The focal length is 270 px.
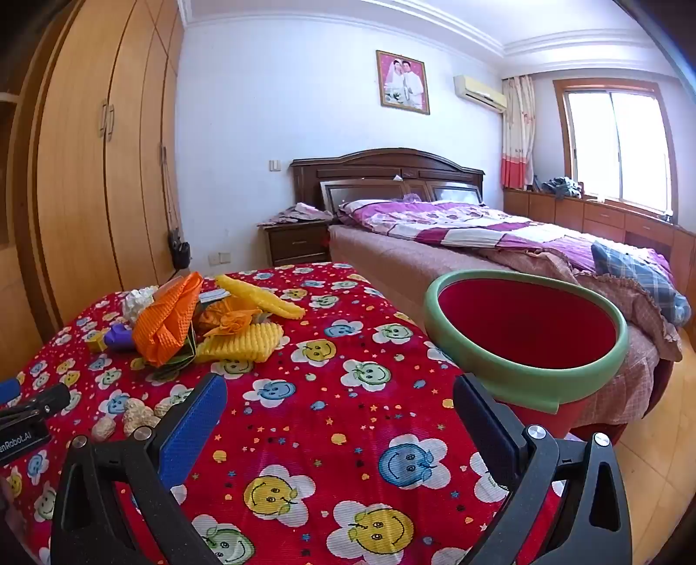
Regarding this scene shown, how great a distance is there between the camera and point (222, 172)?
1.713 m

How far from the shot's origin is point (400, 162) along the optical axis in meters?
2.171

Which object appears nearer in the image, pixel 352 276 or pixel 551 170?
pixel 352 276

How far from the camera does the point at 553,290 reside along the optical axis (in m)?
0.296

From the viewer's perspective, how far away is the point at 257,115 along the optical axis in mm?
1649

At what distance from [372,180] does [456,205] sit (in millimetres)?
753

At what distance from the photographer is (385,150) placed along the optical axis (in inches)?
81.42

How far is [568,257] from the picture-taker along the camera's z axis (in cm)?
55.8

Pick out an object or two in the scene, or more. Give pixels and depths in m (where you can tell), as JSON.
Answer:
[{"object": "bed", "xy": [500, 235], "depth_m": 0.858}, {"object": "dark nightstand", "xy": [296, 241], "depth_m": 1.759}, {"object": "low cabinet", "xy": [609, 221]}]

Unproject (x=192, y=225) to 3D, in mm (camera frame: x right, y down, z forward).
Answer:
(-1129, -539, 1751)

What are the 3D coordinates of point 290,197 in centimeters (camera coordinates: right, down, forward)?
(-40.3, -77.9, 197.4)

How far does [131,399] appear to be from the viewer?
153mm

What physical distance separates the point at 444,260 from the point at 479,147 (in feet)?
8.323

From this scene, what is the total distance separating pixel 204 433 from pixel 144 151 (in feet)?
4.766

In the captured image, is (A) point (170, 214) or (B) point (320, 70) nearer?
(A) point (170, 214)

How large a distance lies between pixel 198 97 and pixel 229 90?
253mm

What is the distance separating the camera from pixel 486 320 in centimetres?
35.5
